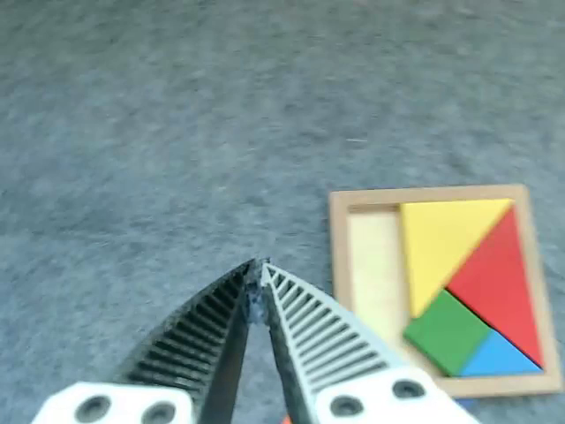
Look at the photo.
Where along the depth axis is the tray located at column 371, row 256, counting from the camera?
approximately 0.244 metres
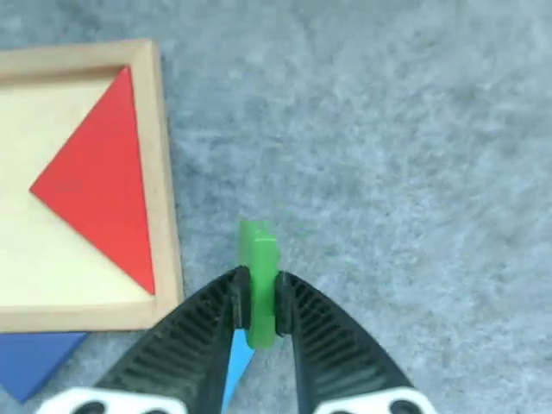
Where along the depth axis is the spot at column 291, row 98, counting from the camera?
approximately 0.159 metres
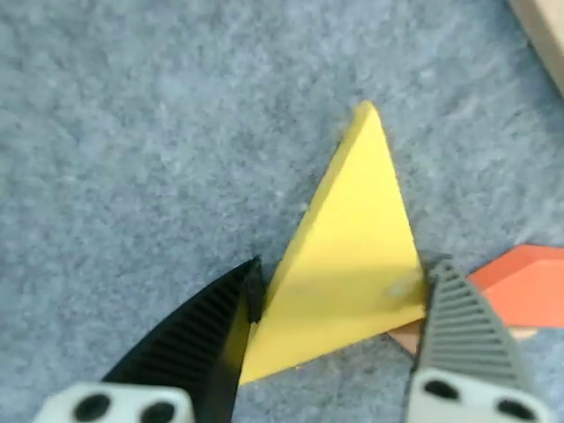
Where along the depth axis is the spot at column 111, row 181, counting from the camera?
approximately 0.098 metres
